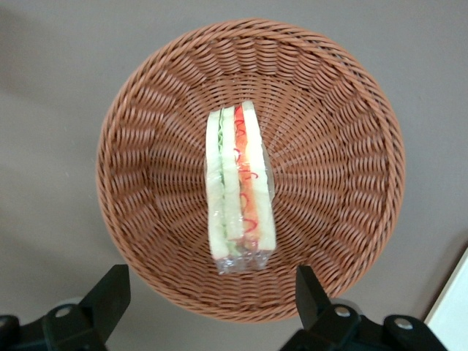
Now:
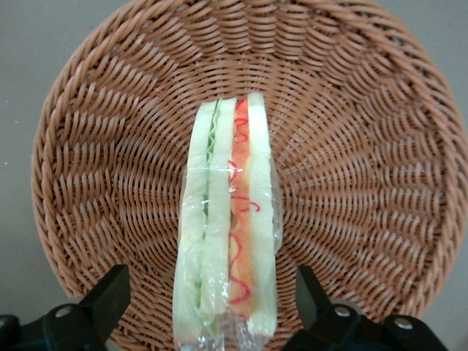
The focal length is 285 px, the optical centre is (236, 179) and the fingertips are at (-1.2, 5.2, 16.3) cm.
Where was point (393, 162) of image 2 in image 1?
[353, 139]
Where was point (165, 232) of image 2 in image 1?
[192, 212]
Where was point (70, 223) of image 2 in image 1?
[124, 209]
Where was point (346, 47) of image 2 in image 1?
[306, 63]
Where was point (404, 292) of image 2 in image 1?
[371, 232]
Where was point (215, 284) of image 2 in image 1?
[234, 221]
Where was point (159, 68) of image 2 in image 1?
[176, 91]
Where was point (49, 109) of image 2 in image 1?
[106, 128]
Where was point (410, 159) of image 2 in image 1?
[363, 135]
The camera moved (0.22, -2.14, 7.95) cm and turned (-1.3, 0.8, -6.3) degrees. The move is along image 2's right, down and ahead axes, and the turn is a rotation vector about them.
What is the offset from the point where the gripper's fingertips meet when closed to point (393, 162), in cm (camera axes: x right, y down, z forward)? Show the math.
Match in image 1: (353, 139)
Lens distortion: small
With the camera's turn undone = (353, 139) rotated by (1.3, -0.8, 6.3) degrees = (353, 145)
Shift in x = 353 − 393 = -40 px
Pixels from centre = 353 − 236 = 117 px
Depth = (focal length × move right − pixels from centre × move ahead) ÷ shift = (285 × 0.22 − 117 × 7.95) ÷ (-40) = (62.7 − 930.15) ÷ (-40) = -867.45 ÷ (-40) = 21.7 cm
Right of the camera = (x − centre x) × depth ÷ focal length = (393 − 236) × 21.7 ÷ 285 = 12.0 cm
Down from the camera = (y − centre y) × depth ÷ focal length = (162 − 179) × 21.7 ÷ 285 = -1.3 cm
Offset = (right, down, depth) − fingertips = (12.0, -1.3, 21.7) − (-1.2, 5.2, 16.3) = (13.2, -6.5, 5.4) cm
Between the fingers? no
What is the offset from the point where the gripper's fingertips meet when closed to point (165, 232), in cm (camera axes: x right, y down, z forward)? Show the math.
Match in image 1: (192, 212)
Lens distortion: small
With the camera's turn undone = (192, 212) rotated by (1.3, -0.8, 6.3) degrees = (185, 200)
Shift in y = 200 − 232 = -32 px
Pixels from centre = 200 − 179 = 21 px
Depth = (focal length × move down − pixels from centre × move ahead) ÷ shift = (285 × (-2.14) − 21 × 7.95) ÷ (-32) = (-609.9 − 166.95) ÷ (-32) = -776.85 ÷ (-32) = 24.3 cm
Right of the camera = (x − centre x) × depth ÷ focal length = (165 − 236) × 24.3 ÷ 285 = -6.1 cm
Down from the camera = (y − centre y) × depth ÷ focal length = (232 − 179) × 24.3 ÷ 285 = 4.5 cm
Offset = (right, down, depth) − fingertips = (-6.1, 4.5, 24.3) − (-1.2, 5.2, 16.3) = (-4.9, -0.7, 8.0) cm
Between the fingers? no
